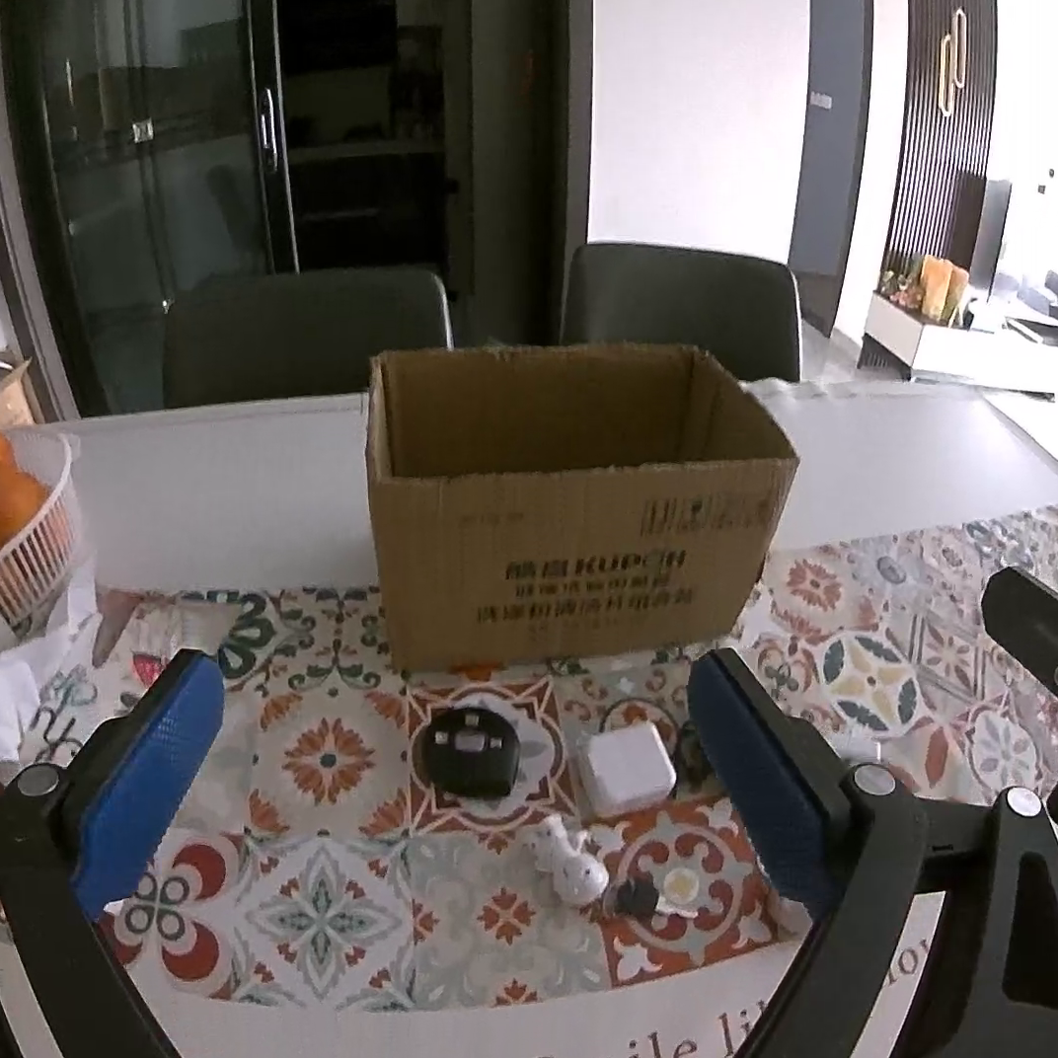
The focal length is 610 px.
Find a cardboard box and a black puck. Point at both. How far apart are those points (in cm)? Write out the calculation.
Cardboard box: at (576, 571), depth ~ 32.4 cm
Black puck: at (467, 747), depth ~ 30.4 cm
Difference in the image plane ~ 11.1 cm
Depth difference = 32.4 - 30.4 = 2.0 cm
Total distance = sqrt(difference in the image plane**2 + depth difference**2) = sqrt(11.1**2 + 2.0**2) = 11.3 cm
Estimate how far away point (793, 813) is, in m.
0.07
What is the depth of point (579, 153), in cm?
123.8
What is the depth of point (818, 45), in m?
2.43
